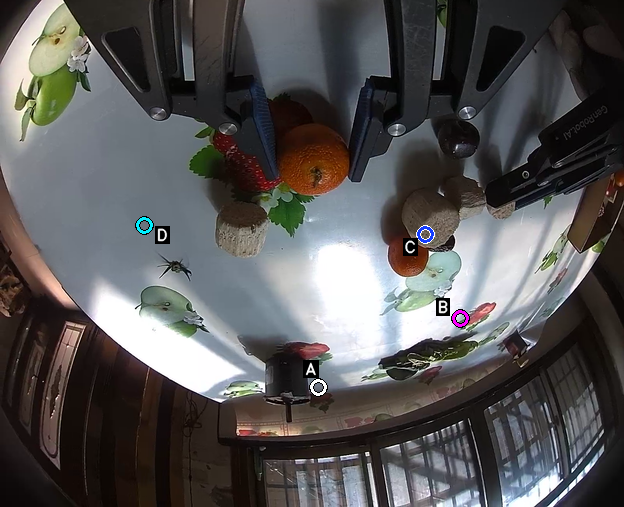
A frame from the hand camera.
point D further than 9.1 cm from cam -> Yes.
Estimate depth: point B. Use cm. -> 28.2 cm.
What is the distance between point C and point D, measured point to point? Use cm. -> 19.0 cm.
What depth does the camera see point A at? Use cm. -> 40.0 cm.
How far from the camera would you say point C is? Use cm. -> 13.5 cm.
